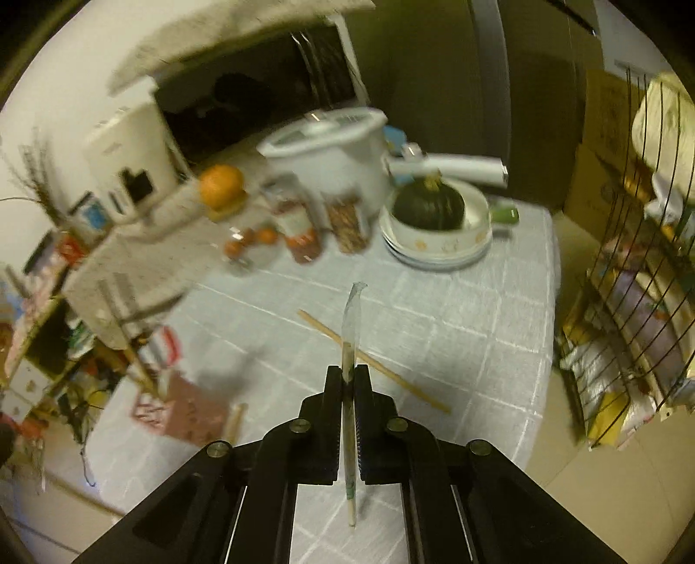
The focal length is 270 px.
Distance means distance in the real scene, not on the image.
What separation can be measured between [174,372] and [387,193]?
0.436m

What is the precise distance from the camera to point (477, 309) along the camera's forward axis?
31.6 centimetres

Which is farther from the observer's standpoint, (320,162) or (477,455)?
(320,162)

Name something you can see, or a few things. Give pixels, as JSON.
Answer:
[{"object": "plastic-wrapped chopstick", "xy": [350, 347]}, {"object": "wire rack", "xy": [630, 304]}]

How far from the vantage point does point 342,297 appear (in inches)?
14.92

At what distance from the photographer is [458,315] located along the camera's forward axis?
0.317 metres

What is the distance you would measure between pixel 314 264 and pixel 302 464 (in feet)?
1.278

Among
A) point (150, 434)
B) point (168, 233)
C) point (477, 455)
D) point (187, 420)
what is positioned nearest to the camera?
point (477, 455)

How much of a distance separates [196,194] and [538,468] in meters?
0.978

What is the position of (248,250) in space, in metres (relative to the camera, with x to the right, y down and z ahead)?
(-0.204, -0.112, 0.508)

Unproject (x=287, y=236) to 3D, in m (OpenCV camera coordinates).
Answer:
(-0.095, -0.107, 0.398)

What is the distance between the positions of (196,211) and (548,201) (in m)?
1.038

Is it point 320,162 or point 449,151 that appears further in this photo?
point 449,151

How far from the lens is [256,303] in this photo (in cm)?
41.2

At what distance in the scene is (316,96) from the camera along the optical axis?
478mm

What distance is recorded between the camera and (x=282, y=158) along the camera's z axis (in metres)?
0.363

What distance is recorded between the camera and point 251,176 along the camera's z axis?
588 millimetres

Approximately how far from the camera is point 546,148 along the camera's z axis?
1.560ft
